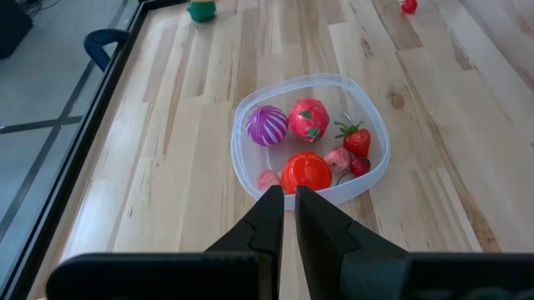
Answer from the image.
Q: Printed on a clear overhead transparency and flipped over, which side of the strawberry located at (x=356, y=137) would the produce located at (x=268, y=119) show up on, left or right? Answer in JSON.
A: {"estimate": "right"}
Q: After rotating the frame by 180°, which direction from the produce located at (x=268, y=119), right or left, would you look to find the strawberry located at (x=356, y=137)? Answer in JSON.
A: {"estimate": "left"}
